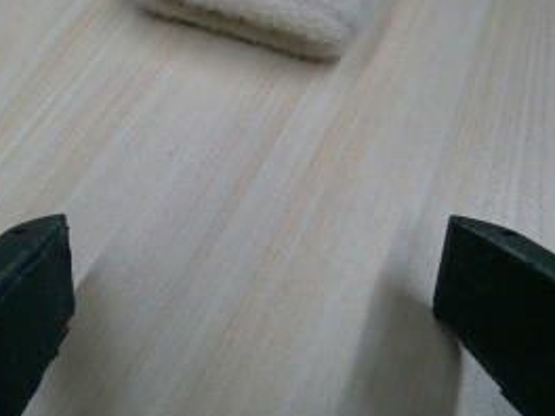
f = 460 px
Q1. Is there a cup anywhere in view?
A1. No, there's no cup.

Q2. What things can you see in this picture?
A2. A pale wood-grain surface, the edge of a fuzzy beige item, and two dark gripper fingers.

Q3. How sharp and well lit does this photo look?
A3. It's a bit soft and grainy, with muted light and soft shadows near the bottom.

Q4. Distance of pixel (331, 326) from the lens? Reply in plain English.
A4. That's 10.1 centimeters.

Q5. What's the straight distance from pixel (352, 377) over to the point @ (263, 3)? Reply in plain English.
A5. Looks like 10.3 centimeters.

